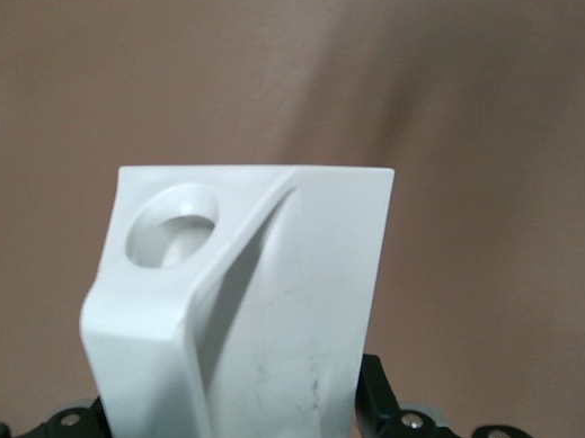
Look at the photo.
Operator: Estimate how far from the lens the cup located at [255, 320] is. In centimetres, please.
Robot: about 11.8 cm
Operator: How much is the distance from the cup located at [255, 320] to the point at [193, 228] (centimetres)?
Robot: about 3.0 cm
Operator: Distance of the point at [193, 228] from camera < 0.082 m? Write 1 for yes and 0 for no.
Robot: 0
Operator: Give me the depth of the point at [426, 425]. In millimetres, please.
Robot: about 109 mm
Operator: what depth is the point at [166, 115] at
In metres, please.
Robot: about 0.549 m
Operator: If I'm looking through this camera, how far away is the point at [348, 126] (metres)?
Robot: about 0.555 m
